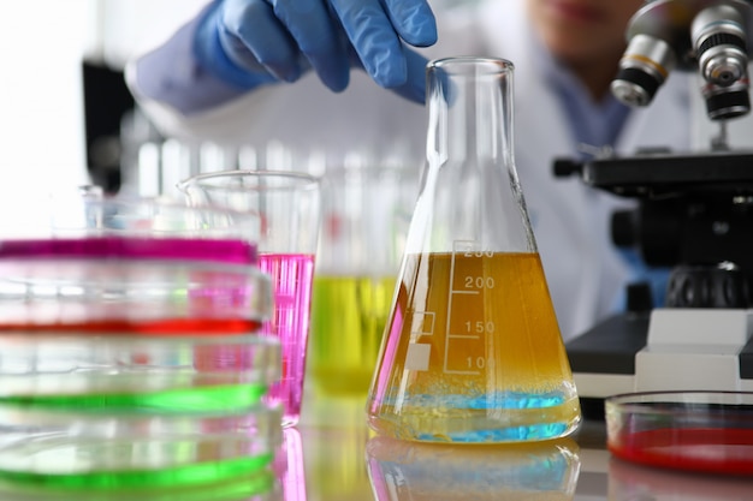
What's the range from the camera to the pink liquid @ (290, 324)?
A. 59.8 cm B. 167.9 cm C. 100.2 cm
A.
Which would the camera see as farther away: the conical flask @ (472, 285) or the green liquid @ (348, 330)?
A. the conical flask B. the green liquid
B.
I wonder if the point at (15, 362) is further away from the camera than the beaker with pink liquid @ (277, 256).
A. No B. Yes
A.
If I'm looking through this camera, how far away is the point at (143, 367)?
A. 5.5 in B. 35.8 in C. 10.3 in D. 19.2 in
D.
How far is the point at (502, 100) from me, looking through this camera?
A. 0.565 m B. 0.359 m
A.
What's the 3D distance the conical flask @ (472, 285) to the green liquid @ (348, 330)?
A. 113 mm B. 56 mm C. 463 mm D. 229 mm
D.
